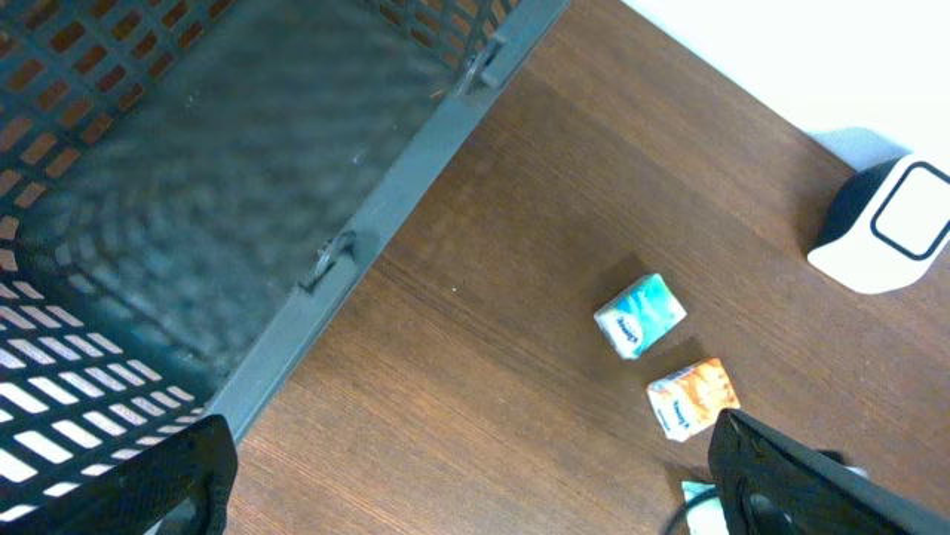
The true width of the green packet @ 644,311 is 5.5 cm.
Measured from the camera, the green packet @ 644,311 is 46.2 cm away.
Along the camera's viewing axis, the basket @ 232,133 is 42.4 cm out.
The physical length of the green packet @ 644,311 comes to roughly 7.7 cm.
